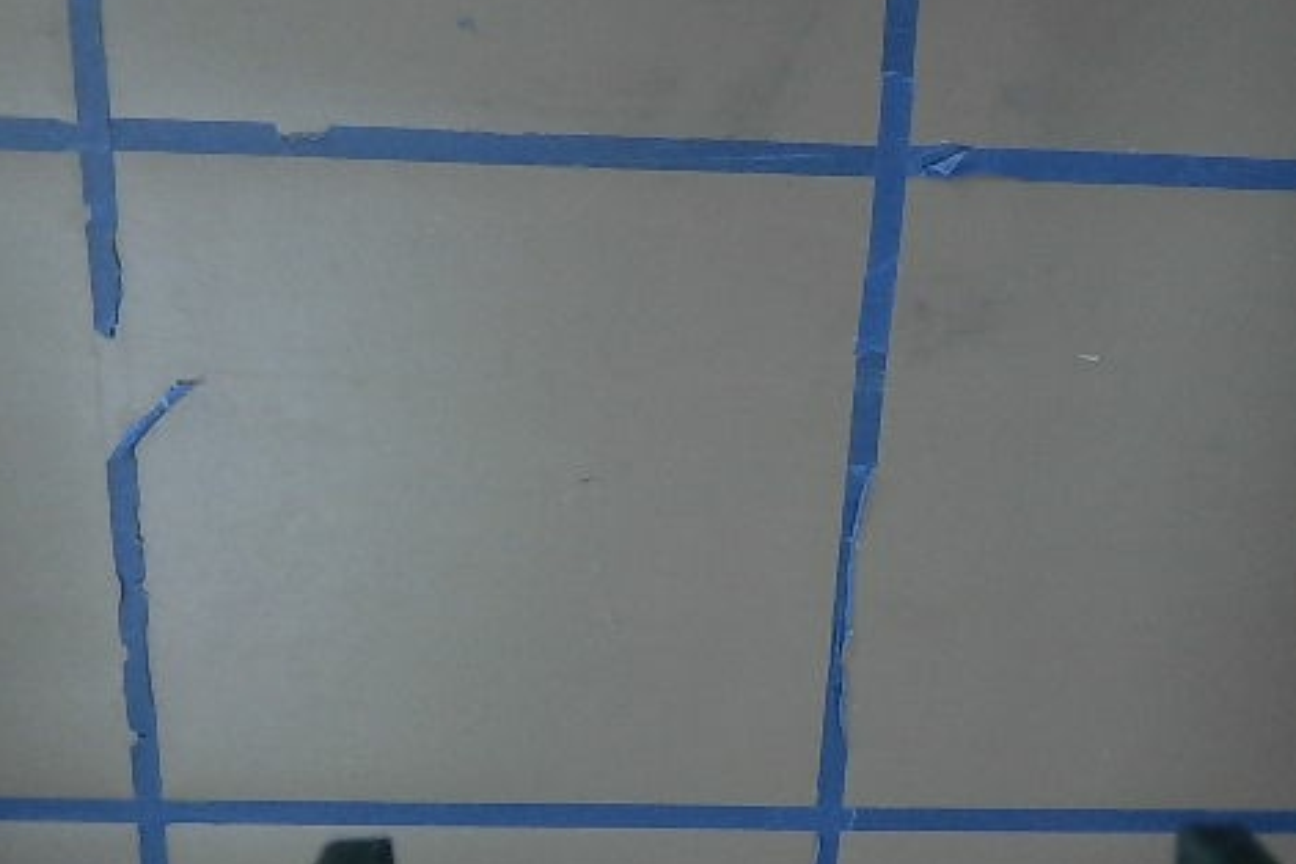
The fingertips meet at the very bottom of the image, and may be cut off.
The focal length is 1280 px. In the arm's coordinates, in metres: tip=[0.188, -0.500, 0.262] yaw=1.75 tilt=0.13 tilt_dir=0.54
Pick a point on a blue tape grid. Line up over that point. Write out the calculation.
Blue tape grid: pixel (92, 136)
Where the gripper would land: (685, 396)
Error right in the image ≈ -0.178 m
Error up in the image ≈ 0.089 m
Image right, in the arm's axes = (cos(yaw), sin(yaw)) = (cos(1.75), sin(1.75)) = (-0.178, 0.984)
Image up, in the arm's axes = (-sin(yaw), cos(yaw)) = (-0.984, -0.178)
Move = error right * image right + error up * image up = -0.178 * (-0.178, 0.984) + 0.089 * (-0.984, -0.178) = (-0.056, -0.191) m
New position = tip + move = (0.188, -0.500) + (-0.056, -0.191) = (0.132, -0.691) m
Length of the move = sqrt((-0.056)^2 + (-0.191)^2) = 0.199 m
Already lined up (within 0.02 m)? 0.199 >= 0.02, so no
